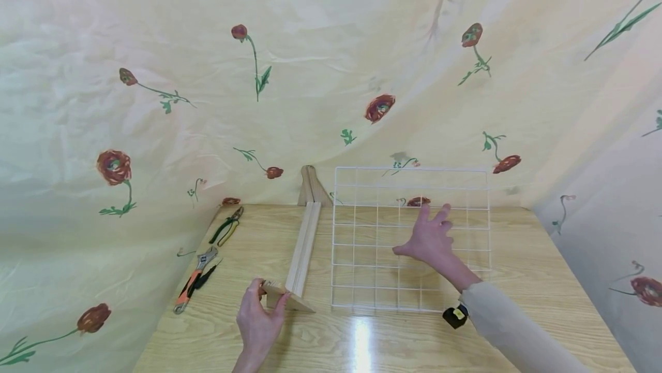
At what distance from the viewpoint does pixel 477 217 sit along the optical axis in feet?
2.297

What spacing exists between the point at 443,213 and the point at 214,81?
22.07 inches

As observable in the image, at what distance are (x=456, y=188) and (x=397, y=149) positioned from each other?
9.32 inches

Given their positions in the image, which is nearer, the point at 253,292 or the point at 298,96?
the point at 253,292

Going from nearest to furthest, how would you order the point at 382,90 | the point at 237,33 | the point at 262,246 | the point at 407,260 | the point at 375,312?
the point at 237,33
the point at 382,90
the point at 375,312
the point at 407,260
the point at 262,246

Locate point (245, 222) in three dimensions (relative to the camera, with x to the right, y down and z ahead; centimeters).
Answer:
(-25.8, 13.5, 82.1)

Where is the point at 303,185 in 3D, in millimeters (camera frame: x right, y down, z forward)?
(-59, -3, 759)

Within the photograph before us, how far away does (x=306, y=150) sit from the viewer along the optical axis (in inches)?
25.48

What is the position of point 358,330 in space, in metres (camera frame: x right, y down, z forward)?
(0.079, 0.356, 0.548)

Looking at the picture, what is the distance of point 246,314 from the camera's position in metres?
0.433

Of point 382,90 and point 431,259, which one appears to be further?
point 382,90

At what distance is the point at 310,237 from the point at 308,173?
0.208 metres

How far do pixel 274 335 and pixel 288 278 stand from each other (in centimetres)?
19.8

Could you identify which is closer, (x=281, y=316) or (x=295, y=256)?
(x=281, y=316)

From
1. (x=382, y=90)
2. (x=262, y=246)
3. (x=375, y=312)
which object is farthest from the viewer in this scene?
(x=262, y=246)

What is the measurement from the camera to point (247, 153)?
2.220 feet

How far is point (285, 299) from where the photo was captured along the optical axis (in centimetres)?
48.1

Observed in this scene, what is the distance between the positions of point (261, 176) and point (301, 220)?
0.201m

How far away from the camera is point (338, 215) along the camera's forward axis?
0.797 metres

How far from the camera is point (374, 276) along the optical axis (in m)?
0.637

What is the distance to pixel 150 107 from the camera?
0.497 m

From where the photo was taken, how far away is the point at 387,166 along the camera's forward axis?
2.094 ft

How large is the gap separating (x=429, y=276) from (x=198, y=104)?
27.65 inches
